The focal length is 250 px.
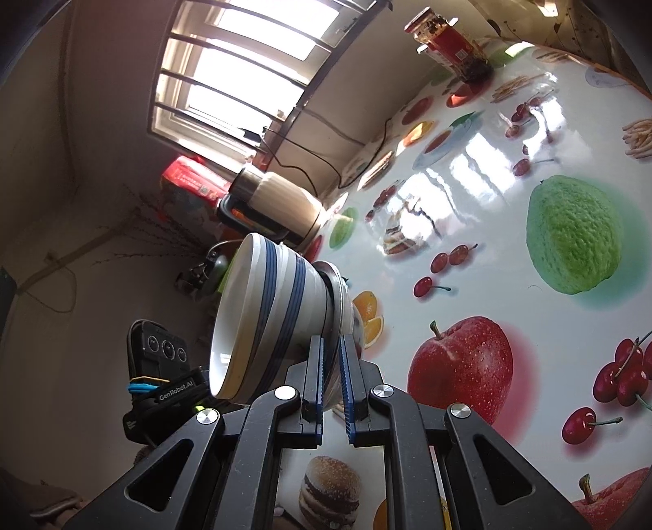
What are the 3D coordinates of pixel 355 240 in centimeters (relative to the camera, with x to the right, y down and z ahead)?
(4.5, -5.6, 37.5)

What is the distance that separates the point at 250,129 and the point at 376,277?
725 mm

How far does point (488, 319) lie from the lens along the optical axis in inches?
5.31

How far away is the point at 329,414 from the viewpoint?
0.754ft

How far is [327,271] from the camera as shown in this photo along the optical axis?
152 millimetres

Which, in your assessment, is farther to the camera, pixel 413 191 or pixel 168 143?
pixel 168 143

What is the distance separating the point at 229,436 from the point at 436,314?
0.165 meters

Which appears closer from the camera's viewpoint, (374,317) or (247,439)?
(247,439)

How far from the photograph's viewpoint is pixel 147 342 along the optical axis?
20.1 centimetres

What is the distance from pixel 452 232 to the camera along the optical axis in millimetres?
199

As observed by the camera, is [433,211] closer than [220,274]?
Yes

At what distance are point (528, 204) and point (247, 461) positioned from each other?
0.210m

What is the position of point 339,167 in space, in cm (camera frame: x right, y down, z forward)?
(4.3, -33.8, 71.8)

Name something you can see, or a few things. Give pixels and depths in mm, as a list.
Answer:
- bowls [265,314]: 111 mm

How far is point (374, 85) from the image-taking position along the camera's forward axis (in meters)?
0.483

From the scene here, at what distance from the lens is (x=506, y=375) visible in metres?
0.106

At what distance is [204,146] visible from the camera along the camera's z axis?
80.9 centimetres

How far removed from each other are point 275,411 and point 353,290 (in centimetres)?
24.9
